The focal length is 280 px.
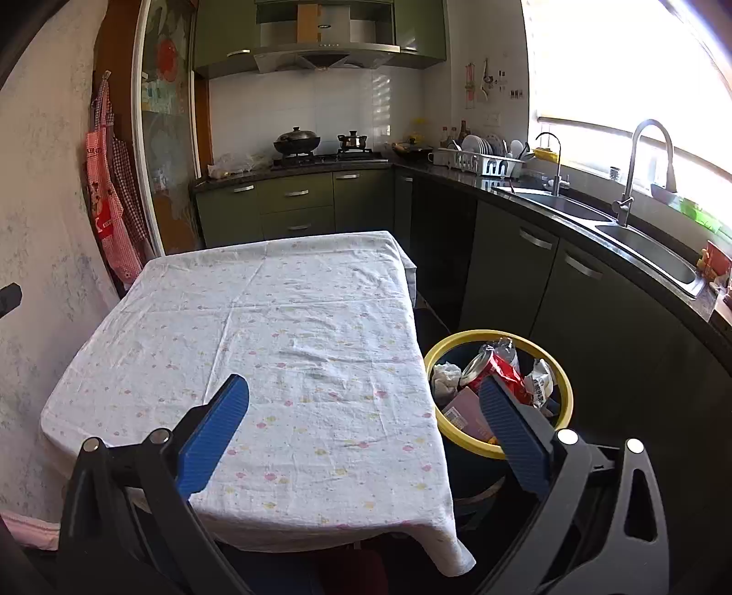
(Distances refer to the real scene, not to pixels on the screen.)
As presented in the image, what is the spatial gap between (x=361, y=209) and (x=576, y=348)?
1.454 metres

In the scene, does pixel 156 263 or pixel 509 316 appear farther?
pixel 509 316

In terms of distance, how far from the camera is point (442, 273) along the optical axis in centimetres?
131.0

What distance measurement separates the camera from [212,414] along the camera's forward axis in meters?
0.078

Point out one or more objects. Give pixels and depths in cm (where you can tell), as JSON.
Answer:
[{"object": "red can", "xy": [487, 366], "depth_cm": 33.2}, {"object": "pink card", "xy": [467, 405], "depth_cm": 32.1}, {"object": "yellow-rimmed bin", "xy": [567, 403], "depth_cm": 28.8}, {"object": "double sink", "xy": [641, 238]}]

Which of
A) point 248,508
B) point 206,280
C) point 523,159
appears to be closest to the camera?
point 248,508

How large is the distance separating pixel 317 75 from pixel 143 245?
1.687 metres

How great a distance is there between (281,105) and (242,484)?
2.219m

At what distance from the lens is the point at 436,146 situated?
1.798 m

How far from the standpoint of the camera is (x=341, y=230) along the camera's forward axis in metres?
1.767

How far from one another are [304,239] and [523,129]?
1.366 meters

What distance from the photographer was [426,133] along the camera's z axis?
6.285 ft

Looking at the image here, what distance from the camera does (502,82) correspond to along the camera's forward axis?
3.681ft

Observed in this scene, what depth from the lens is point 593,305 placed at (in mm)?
515

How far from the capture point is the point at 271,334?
372 mm

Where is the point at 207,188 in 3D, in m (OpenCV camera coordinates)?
(-0.939, -0.669, 1.417)

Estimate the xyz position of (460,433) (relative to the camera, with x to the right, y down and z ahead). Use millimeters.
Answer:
(110, 151, 279)
